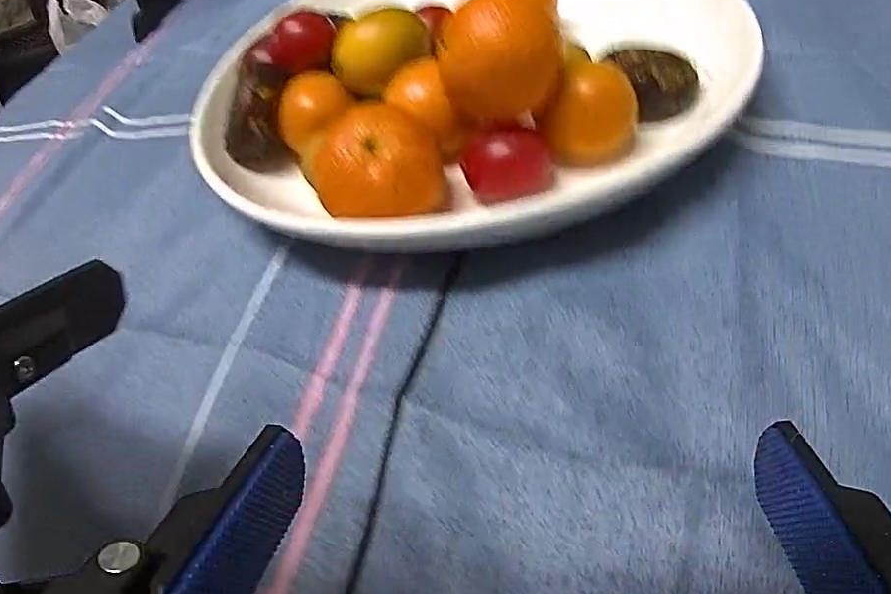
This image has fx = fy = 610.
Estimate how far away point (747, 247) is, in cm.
19.4
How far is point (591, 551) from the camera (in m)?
0.137
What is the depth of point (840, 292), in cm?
17.7
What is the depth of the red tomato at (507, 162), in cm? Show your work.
Actual size ≈ 3.0 cm
Endpoints: (463, 172), (550, 153)
Size in pixels = √((550 − 463)² + (172 − 153)²) = 89 px
Depth = focal length × actual size ÷ size in pixels = 610 × 3.0 ÷ 89 = 20.6 cm
